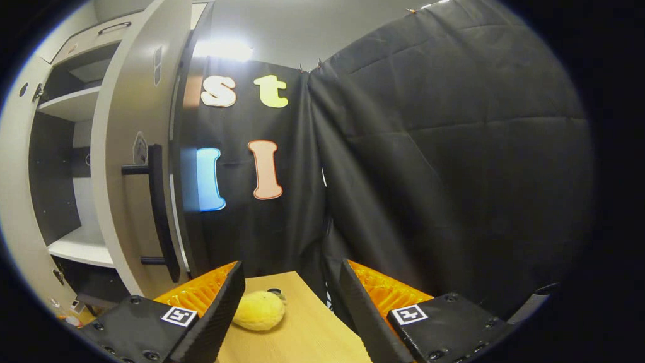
Measured from the camera, the surface at (248, 204) is 34.4 inches away.
From the lens, the surface at (166, 98) is about 8.8 inches away.
The estimated distance from the surface at (248, 204) to the surface at (367, 43) is 41.1 inches.
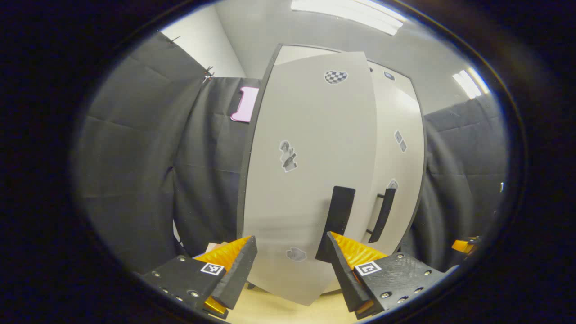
Measured from the camera, the surface at (215, 185) is 32.3 inches away.
From the lens, the surface at (282, 76) is about 13.1 inches away.
The estimated distance from the surface at (266, 123) to the surface at (185, 218) is 31.6 inches.
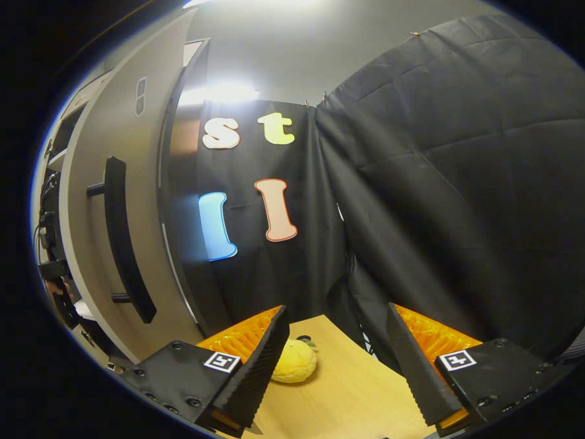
Measured from the camera, the surface at (505, 288) is 12.1 inches away.
From the lens, the surface at (420, 157) is about 21.6 inches away.
The estimated distance from the surface at (347, 255) to the surface at (426, 204) is 22.6 inches.
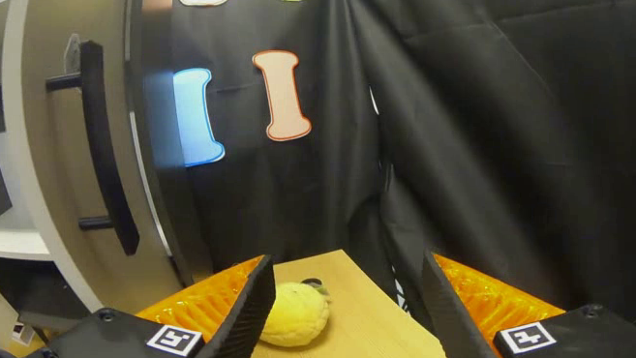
Measured from the camera, the surface at (226, 76) is 33.1 inches away.
From the lens, the surface at (170, 338) is about 3.0 inches away.
The estimated distance from the surface at (511, 237) to the surface at (227, 239) is 32.4 inches.
